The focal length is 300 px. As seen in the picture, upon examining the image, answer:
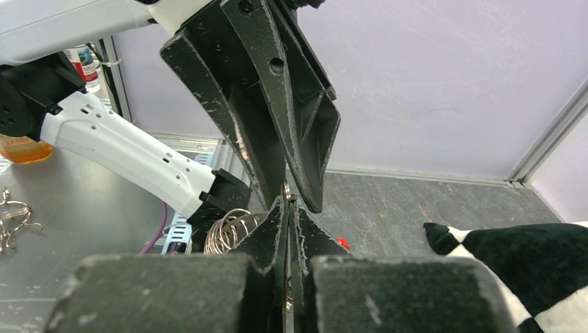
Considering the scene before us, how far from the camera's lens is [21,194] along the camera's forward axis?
529mm

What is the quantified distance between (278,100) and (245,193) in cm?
28.9

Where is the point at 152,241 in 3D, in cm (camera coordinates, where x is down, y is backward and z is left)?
(12.0, -48.8, 22.9)

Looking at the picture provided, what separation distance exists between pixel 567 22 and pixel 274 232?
2.533 ft

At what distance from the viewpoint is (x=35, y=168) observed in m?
0.578

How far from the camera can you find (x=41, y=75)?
1.064ft

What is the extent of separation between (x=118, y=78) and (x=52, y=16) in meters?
0.397

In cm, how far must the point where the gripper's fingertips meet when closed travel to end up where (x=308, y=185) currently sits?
1.4

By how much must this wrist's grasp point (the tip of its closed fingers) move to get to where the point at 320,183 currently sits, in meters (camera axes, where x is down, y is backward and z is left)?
(-0.008, -0.021, -0.018)

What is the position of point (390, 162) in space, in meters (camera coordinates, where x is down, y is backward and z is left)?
(-0.013, -0.784, -0.257)

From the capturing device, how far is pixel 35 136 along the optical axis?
0.331 meters

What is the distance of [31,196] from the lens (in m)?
0.529

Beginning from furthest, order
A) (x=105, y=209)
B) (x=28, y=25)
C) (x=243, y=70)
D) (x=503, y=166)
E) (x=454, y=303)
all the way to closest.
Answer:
(x=503, y=166) > (x=105, y=209) > (x=28, y=25) > (x=243, y=70) > (x=454, y=303)

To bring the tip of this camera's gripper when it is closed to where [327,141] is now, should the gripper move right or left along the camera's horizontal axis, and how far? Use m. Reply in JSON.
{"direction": "right", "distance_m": 0.025}

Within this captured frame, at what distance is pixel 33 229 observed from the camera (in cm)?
48.0

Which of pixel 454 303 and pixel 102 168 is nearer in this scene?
pixel 454 303

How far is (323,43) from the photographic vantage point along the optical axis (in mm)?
590

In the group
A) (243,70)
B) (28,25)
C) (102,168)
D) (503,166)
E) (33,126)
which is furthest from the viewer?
(503,166)

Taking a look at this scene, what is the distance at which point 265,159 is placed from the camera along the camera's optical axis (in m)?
0.181

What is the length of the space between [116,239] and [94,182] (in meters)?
0.155

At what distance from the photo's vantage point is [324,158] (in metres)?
0.185

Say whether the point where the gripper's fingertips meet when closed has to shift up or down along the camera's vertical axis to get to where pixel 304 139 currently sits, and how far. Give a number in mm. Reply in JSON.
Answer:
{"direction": "up", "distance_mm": 33}

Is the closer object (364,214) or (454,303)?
(454,303)

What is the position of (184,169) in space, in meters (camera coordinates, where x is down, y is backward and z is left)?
(0.003, -0.390, 0.140)

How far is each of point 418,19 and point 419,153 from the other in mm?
328

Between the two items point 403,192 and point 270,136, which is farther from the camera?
point 403,192

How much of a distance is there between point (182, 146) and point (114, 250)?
28.9cm
